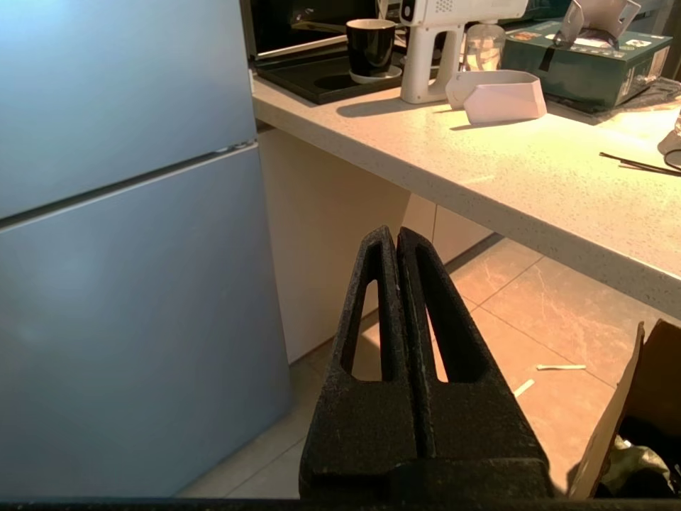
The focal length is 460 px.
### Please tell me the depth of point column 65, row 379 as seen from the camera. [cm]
77.2cm

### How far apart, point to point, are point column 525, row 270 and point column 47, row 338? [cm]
156.1cm

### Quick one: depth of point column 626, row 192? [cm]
54.4cm

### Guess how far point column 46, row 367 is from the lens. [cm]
74.2cm

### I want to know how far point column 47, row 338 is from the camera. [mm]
722mm

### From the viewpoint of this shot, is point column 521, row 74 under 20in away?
nope

